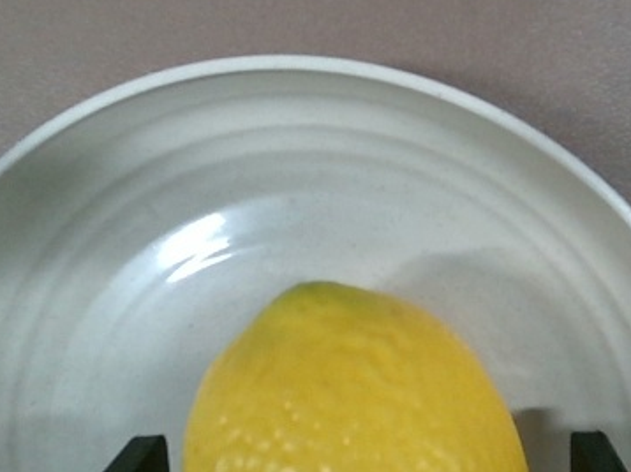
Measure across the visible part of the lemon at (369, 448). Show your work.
Real span ≈ 5.7 cm
Endpoints: (184, 448), (520, 448)
Span in pixels = 520 - 184 = 336 px
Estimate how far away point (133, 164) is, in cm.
14.8
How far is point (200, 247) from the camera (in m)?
0.16
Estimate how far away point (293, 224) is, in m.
0.15
